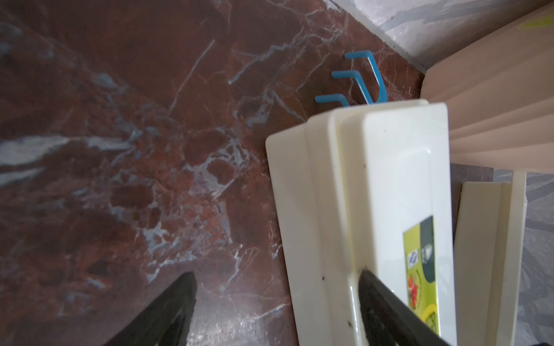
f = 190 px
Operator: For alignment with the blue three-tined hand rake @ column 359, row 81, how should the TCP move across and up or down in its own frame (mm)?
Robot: 83mm right and 77mm up
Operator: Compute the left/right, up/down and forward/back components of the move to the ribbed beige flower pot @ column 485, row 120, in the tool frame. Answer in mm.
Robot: 250mm right, 36mm up and 170mm forward
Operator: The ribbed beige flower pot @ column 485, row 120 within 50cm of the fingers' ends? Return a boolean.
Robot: true
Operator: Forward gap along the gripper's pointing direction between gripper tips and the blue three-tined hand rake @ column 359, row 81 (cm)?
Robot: 14.5cm
